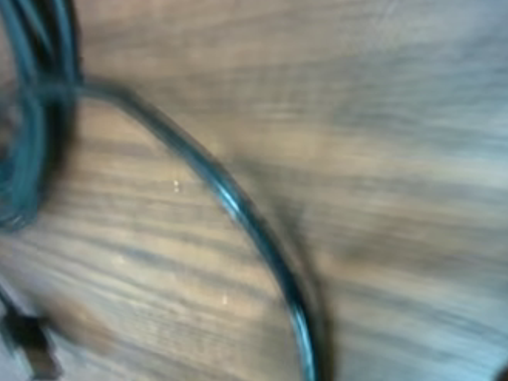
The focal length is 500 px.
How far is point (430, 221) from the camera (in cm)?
9.0
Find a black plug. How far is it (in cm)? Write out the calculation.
Position in the image: (27, 341)
Endpoints: (17, 312), (40, 379)
Size in pixels = √((40 - 17)² + (379 - 312)²) = 71 px
True size ≈ 2.4 cm
Depth = focal length · true size / size in pixels = 500 · 2.4 / 71 = 16.9 cm
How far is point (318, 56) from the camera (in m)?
0.090
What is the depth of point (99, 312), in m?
0.152
